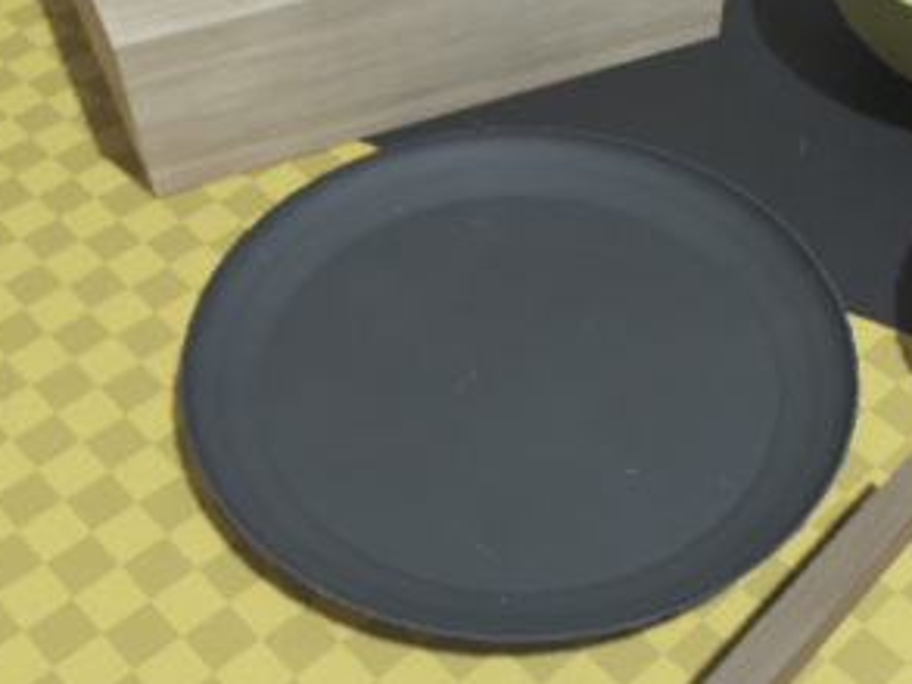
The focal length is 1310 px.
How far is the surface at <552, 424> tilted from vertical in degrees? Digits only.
90
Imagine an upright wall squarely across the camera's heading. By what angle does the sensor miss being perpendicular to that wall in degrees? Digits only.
42
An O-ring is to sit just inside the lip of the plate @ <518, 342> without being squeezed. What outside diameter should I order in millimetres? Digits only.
168
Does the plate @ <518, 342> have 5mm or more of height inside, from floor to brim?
Yes
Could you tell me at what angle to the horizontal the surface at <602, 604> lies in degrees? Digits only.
24
